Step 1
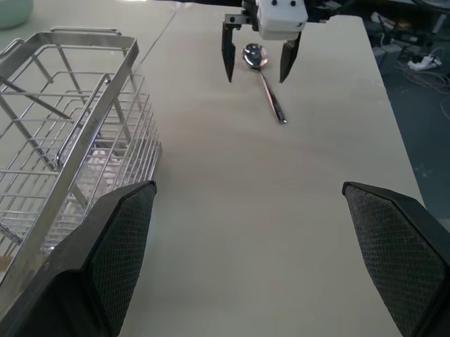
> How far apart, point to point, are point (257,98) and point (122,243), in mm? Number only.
353
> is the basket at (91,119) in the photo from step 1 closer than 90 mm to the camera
no
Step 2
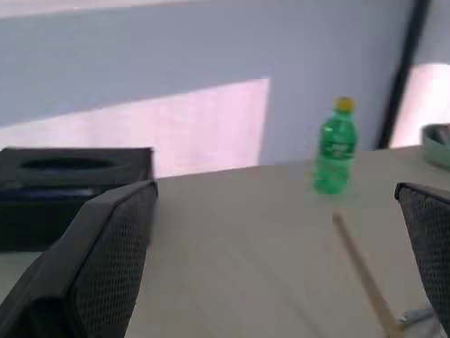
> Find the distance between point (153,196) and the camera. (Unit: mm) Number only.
105
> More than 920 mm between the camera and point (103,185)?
no
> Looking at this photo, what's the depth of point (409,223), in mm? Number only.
99
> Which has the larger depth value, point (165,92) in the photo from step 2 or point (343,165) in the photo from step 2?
point (165,92) in the photo from step 2
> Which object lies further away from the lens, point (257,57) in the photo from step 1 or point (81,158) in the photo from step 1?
point (257,57) in the photo from step 1
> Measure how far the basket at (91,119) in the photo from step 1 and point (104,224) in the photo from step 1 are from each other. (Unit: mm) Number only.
132
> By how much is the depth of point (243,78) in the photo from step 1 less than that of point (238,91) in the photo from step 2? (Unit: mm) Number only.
420
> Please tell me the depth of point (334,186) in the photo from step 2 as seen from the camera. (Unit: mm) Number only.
583
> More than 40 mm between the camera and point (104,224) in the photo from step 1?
yes
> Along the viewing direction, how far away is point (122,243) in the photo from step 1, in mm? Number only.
70
